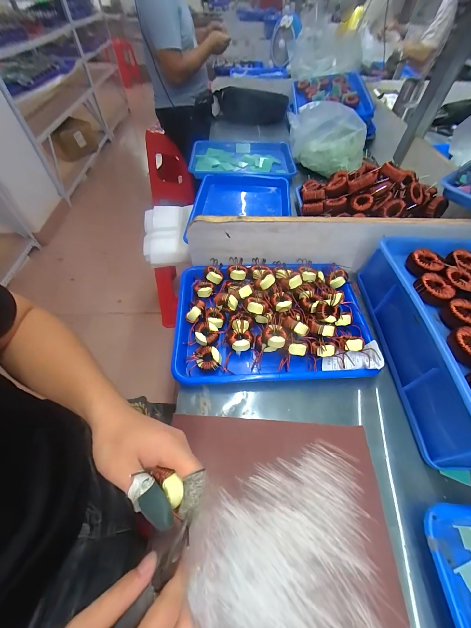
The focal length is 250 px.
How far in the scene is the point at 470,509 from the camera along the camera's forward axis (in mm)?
288

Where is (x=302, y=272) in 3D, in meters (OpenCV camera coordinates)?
(0.128, -0.079, 0.483)

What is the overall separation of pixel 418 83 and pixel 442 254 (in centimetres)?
63.3

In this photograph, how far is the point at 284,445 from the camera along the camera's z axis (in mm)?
351

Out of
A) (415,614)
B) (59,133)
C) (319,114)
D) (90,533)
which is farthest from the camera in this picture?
(59,133)

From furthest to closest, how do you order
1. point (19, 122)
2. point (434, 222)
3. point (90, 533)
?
1. point (19, 122)
2. point (434, 222)
3. point (90, 533)

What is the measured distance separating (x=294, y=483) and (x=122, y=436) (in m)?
0.23

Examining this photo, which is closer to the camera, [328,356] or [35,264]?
[328,356]

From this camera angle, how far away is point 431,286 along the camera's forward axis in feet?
1.19

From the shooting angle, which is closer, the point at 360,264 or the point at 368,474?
the point at 368,474

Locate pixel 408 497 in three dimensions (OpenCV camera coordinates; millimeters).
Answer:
(218, 231, 319)

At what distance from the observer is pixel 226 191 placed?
30.16 inches

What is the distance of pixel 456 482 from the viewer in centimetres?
33.2

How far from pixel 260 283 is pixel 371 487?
1.102 ft

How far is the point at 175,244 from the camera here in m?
0.97

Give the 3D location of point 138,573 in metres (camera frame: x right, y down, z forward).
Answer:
(-0.080, 0.216, 0.210)

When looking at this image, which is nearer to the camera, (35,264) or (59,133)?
(35,264)

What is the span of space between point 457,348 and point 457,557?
0.768 ft

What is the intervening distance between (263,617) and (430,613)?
170 millimetres

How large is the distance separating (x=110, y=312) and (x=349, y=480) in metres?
1.37

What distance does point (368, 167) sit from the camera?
0.54 m

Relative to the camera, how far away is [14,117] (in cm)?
131.1

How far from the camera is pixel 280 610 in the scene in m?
0.26
